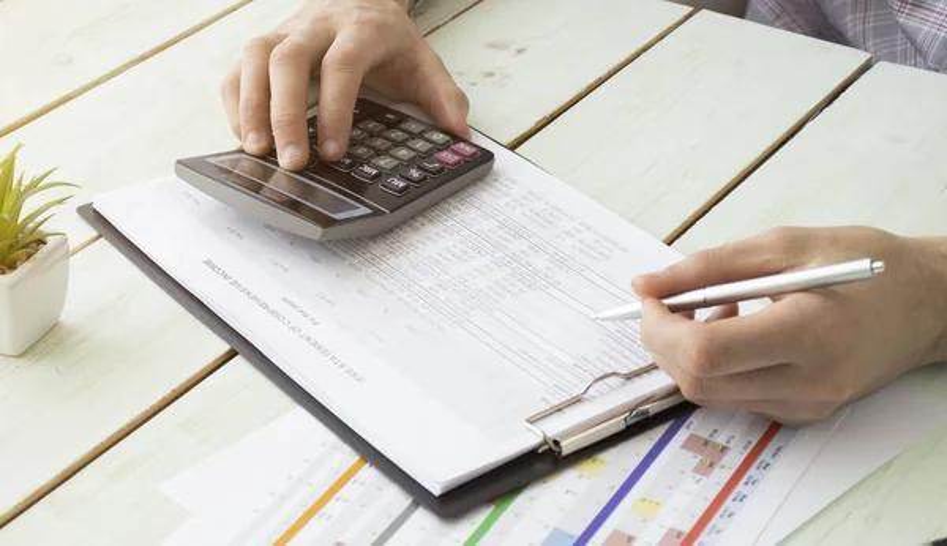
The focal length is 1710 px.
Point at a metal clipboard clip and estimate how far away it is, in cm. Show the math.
Position in the image: (606, 420)
Endpoints: (542, 437), (676, 387)
Size in pixels = √((676 − 542)² + (437 − 387)²) = 143 px
Actual size ≈ 6.7 cm
Depth = focal length × actual size ÷ size in pixels = 1710 × 6.7 ÷ 143 = 80.1 cm
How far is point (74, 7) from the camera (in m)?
1.177
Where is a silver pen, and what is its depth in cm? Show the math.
Position in the image: (756, 289)
Endpoints: (595, 317), (883, 264)
Size in pixels = √((883 − 595)² + (317 − 264)²) = 293 px
Actual size ≈ 13.2 cm
Depth = focal length × actual size ÷ size in pixels = 1710 × 13.2 ÷ 293 = 77.0 cm
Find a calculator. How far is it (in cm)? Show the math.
Position in the image: (349, 183)
Endpoints: (185, 180), (491, 158)
Size in pixels = √((491 − 185)² + (180 − 158)²) = 307 px
Actual size ≈ 16.7 cm
Depth = focal length × actual size ÷ size in pixels = 1710 × 16.7 ÷ 307 = 93.0 cm
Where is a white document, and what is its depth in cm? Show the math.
Position in the image: (422, 308)
Endpoints: (95, 204), (668, 379)
Size in pixels = √((668 − 95)² + (379 − 204)²) = 599 px
Actual size ≈ 30.4 cm
Depth = focal length × actual size ÷ size in pixels = 1710 × 30.4 ÷ 599 = 86.8 cm
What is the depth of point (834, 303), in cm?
78.7
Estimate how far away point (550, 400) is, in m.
0.805
